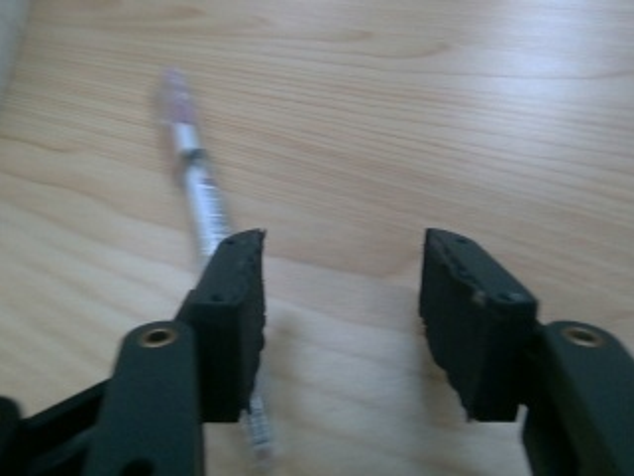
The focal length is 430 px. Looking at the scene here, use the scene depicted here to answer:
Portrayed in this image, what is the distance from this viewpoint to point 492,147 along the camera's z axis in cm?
14.4

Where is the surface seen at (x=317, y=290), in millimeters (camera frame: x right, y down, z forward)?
(0, 15, 121)

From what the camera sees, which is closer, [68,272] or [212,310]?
[212,310]

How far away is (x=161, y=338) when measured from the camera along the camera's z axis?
6.9 centimetres

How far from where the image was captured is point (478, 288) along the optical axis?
0.074 m

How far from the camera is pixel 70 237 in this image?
0.139m

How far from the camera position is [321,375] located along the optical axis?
109 mm

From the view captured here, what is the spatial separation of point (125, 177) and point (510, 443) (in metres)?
0.141

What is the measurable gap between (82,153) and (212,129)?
0.050 m

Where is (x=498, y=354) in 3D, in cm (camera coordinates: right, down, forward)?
(3.0, 1.9, 7.1)

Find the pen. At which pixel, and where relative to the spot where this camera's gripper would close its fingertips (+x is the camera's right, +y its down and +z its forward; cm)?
(205, 211), offset (-4.2, -1.7, 2.4)

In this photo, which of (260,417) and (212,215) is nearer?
(260,417)

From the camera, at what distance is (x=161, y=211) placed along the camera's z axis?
0.463 ft

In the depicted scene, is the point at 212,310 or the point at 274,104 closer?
the point at 212,310

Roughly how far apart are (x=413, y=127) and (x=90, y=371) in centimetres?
12.6

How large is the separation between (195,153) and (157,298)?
56mm

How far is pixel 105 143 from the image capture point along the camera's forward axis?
0.528ft

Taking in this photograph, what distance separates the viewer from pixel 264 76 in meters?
0.174
